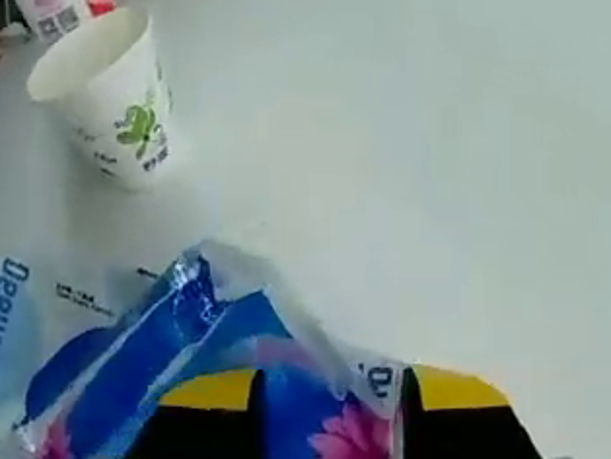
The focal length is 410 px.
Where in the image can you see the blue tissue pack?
(168, 364)

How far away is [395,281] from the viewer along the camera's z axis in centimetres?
17.6

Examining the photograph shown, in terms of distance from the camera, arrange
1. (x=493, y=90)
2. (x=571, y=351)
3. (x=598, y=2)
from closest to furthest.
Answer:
(x=571, y=351) → (x=493, y=90) → (x=598, y=2)

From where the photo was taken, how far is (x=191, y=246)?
19.8 cm

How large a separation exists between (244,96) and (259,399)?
20.1 cm

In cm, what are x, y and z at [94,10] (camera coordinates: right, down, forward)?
(-12.4, -12.2, 18.9)

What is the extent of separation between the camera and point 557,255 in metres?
0.169

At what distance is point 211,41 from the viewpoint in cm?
29.5

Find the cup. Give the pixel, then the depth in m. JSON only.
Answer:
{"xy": [109, 96], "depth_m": 0.161}

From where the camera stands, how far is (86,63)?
0.190 m

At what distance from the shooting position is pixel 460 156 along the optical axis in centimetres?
20.6

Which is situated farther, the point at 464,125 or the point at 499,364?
the point at 464,125

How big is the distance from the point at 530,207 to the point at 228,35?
0.251 meters

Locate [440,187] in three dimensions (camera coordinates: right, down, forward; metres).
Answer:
(0.068, -0.020, 0.198)

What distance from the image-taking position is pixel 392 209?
0.195 metres

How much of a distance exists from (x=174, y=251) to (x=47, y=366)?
0.289ft

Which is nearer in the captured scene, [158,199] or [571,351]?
[571,351]

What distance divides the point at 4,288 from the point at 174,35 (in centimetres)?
24.5

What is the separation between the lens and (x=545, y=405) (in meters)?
0.136
